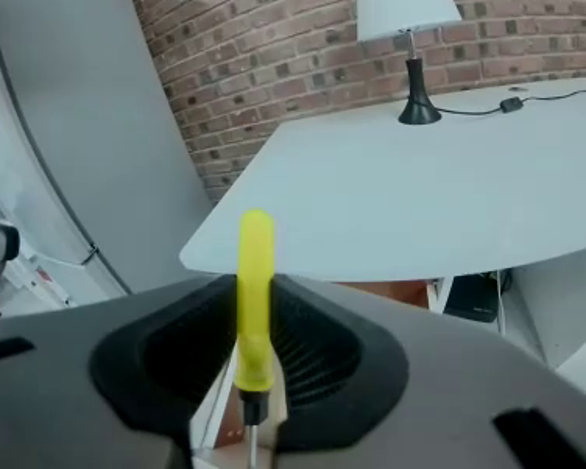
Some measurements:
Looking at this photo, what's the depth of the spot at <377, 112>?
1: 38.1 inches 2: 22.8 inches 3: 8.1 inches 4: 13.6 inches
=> 2: 22.8 inches
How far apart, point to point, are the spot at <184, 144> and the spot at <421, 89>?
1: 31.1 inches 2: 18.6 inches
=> 1: 31.1 inches
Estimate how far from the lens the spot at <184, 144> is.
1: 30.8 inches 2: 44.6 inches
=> 1: 30.8 inches
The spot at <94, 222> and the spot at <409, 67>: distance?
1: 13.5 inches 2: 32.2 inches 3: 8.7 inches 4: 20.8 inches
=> 2: 32.2 inches
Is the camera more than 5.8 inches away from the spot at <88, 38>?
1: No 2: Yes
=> 2: Yes
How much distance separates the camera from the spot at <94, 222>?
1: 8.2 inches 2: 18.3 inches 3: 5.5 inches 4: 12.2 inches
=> 2: 18.3 inches
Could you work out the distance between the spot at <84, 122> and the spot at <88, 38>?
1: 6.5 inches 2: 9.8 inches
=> 2: 9.8 inches
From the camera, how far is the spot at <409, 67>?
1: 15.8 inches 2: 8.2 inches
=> 1: 15.8 inches
